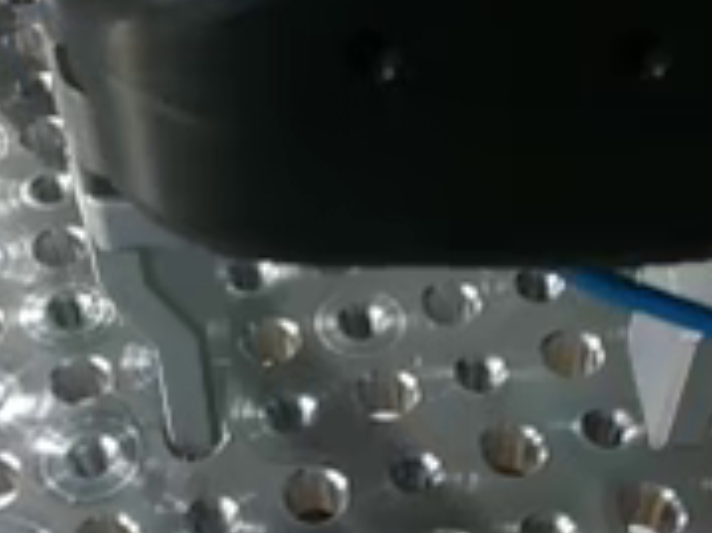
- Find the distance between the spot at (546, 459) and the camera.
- 166 millimetres
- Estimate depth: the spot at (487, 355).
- 179 millimetres
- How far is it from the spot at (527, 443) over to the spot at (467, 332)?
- 21 millimetres
